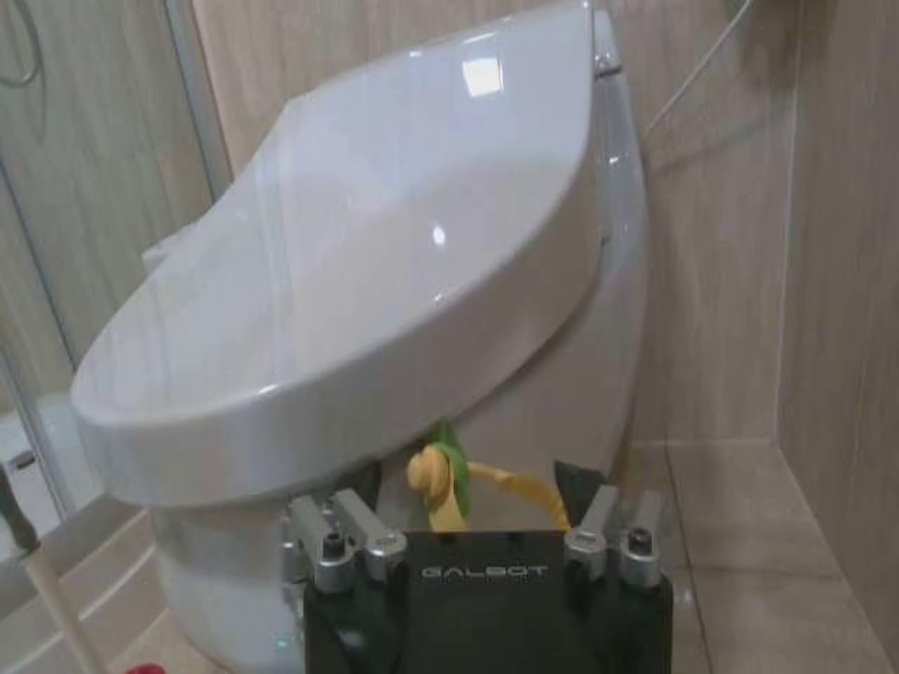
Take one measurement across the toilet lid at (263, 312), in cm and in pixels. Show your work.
Physical span ≈ 32.0 cm
Endpoints: (73, 405), (586, 156)
Apparent span = √((586 - 73)² + (405 - 156)²) = 570 px
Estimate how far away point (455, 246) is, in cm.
26.0
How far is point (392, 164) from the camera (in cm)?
38.8
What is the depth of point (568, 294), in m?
0.283
